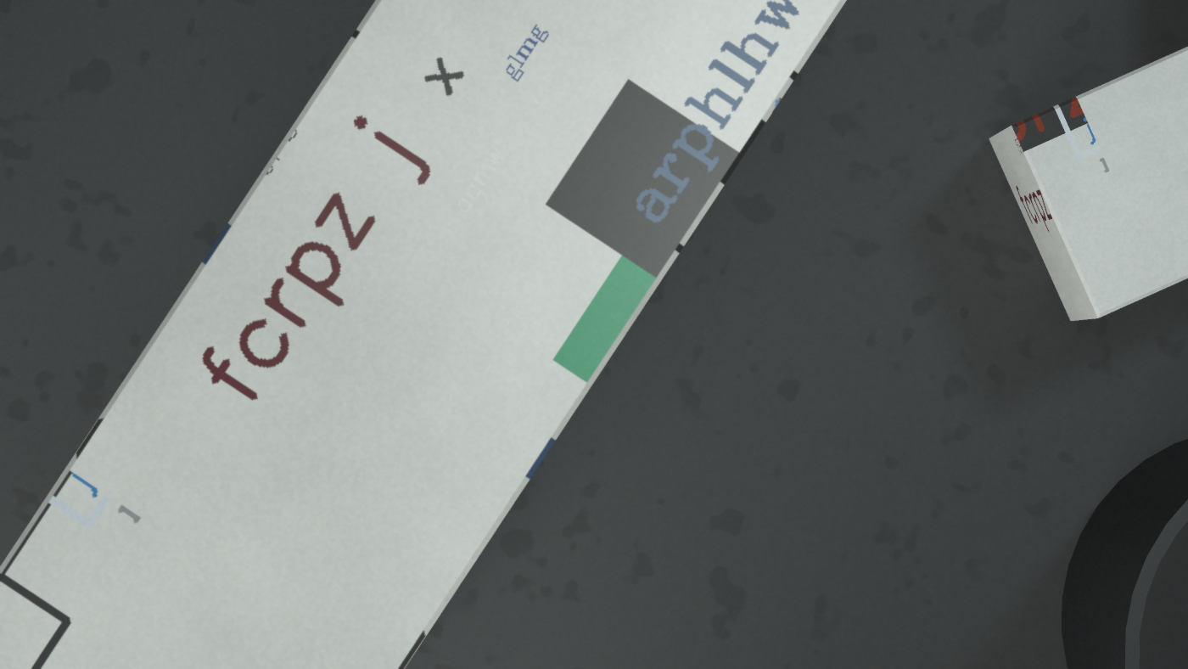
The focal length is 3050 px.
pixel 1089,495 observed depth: 728 mm
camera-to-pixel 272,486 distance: 440 mm
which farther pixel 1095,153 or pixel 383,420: Pixel 1095,153
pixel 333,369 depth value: 440 mm
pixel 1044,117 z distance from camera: 688 mm
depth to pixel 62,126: 729 mm
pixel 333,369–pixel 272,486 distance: 19 mm
